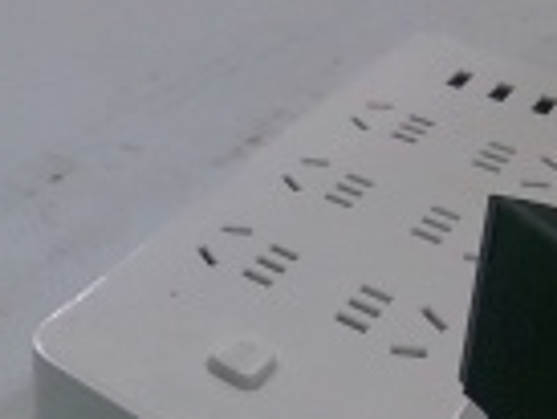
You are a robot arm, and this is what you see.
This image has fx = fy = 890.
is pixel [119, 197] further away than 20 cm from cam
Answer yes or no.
yes
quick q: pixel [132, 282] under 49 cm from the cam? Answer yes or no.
yes
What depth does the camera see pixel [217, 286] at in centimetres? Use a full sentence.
From where the picture was taken, pixel [217, 286] is about 21.8 cm away.
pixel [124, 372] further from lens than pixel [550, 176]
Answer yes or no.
no
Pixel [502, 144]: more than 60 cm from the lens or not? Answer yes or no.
no
